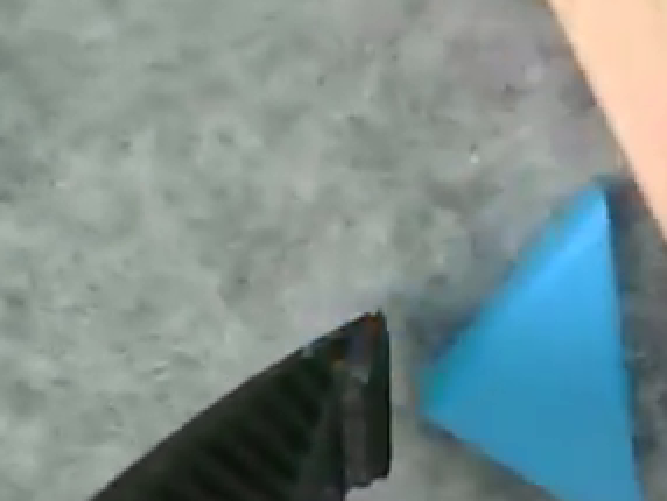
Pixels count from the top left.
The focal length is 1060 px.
How far into the scene is the surface at x=602, y=173, counting from the camera?
0.116 m

Give me the range from the camera to the grey mat at x=50, y=43.
0.114 m

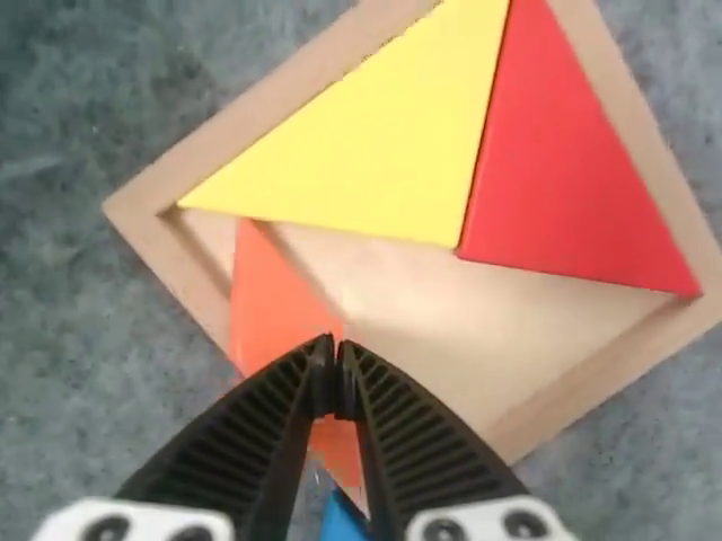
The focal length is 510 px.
How far into the scene is the surface at x=495, y=274, counting from the camera?
0.141 m

Give me the range from the camera to the tray at x=141, y=210.
0.123 m

